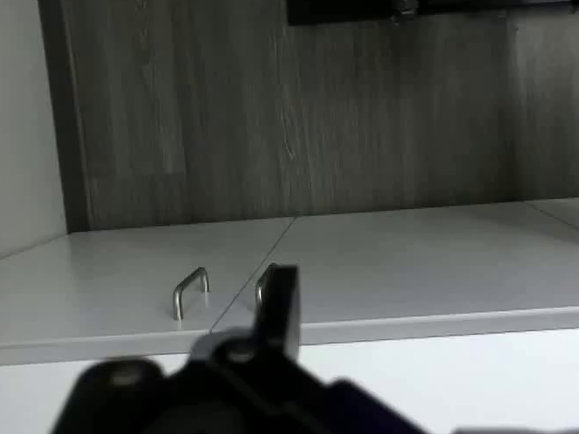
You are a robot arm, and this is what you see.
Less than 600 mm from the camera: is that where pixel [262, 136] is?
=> No
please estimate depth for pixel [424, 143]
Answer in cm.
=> Roughly 120 cm.
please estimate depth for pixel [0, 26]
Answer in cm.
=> Depth: 110 cm.
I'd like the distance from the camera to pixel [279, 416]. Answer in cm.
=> Roughly 9 cm from the viewpoint.
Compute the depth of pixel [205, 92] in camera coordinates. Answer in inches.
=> Estimated at 49 in.
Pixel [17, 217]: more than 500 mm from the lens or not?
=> Yes
